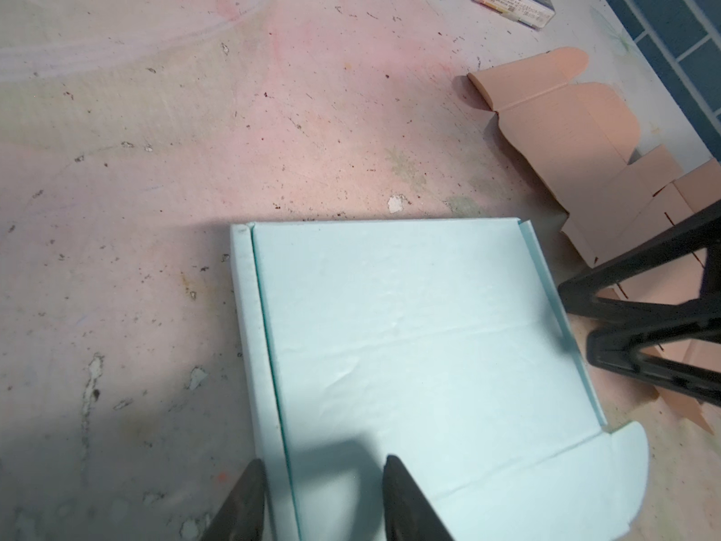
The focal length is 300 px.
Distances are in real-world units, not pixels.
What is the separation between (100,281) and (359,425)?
12.0 cm

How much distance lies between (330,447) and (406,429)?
0.029m

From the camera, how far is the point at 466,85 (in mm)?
291

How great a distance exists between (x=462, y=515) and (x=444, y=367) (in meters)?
0.046

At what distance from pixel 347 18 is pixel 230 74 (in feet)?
0.394

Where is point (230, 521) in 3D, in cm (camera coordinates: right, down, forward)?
(-3.0, 5.3, 6.2)

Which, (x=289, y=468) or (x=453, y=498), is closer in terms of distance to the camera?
(x=289, y=468)

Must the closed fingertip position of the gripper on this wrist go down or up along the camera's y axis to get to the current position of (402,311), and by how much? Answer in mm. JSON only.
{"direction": "up", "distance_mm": 42}

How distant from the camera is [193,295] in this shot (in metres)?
0.129

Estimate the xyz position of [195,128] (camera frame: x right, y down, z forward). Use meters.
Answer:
(-0.091, -0.071, 0.161)

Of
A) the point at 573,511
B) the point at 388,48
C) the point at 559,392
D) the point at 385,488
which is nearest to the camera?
the point at 385,488

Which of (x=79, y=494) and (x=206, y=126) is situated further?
(x=206, y=126)

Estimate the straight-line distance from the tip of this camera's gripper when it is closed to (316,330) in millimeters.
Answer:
41

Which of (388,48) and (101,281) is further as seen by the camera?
(388,48)

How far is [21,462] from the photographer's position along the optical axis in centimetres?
8.5

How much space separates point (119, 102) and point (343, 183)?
0.124m

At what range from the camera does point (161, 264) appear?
0.421ft

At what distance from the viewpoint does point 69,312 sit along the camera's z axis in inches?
4.20

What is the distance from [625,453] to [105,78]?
1.004 feet

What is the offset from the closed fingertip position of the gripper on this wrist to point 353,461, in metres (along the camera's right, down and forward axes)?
(0.010, -0.001, 0.004)

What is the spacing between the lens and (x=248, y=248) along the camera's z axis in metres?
0.104

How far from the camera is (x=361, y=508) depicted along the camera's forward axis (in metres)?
0.089

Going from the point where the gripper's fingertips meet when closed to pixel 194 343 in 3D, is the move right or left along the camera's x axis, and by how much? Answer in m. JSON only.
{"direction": "left", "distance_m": 0.060}

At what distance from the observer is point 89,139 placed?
0.134 meters

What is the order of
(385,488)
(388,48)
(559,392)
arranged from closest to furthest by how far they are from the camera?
(385,488) → (559,392) → (388,48)

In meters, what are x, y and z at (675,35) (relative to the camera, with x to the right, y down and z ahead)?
(0.466, -0.327, 0.559)

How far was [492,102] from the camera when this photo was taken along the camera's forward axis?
11.50 inches
